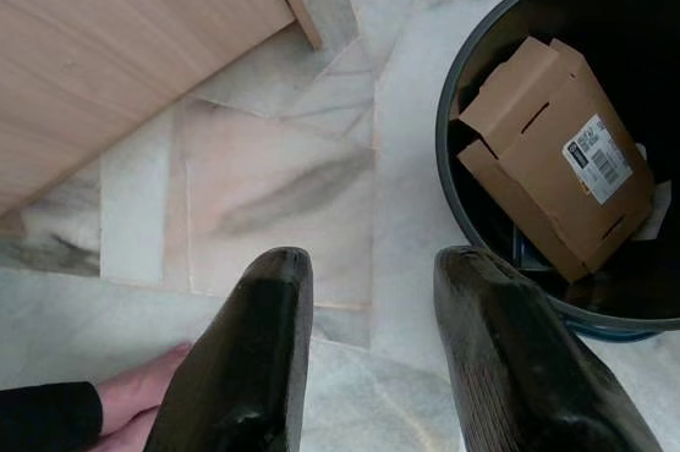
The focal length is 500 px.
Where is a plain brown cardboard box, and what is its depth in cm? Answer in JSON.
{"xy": [558, 174], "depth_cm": 50.6}
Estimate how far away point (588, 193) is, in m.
0.53
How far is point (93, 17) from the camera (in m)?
0.48
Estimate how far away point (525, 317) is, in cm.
6.8
